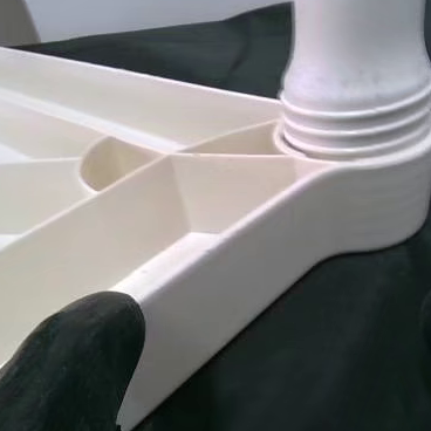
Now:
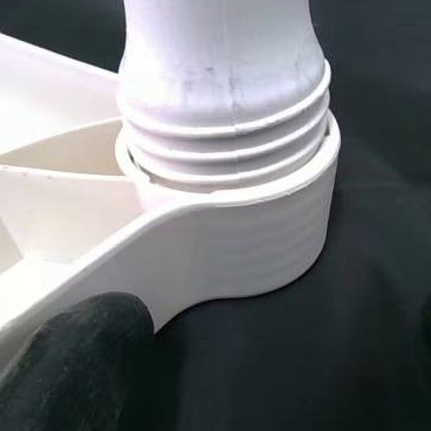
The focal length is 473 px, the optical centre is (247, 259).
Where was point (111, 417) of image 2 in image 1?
on the gripper
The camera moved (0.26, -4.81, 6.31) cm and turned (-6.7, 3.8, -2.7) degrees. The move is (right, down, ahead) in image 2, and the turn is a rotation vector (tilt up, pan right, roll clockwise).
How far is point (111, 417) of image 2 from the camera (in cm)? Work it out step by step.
Match in image 1: it moves with the camera, so can't triangulate
Depth by eye ≈ 7.8 cm
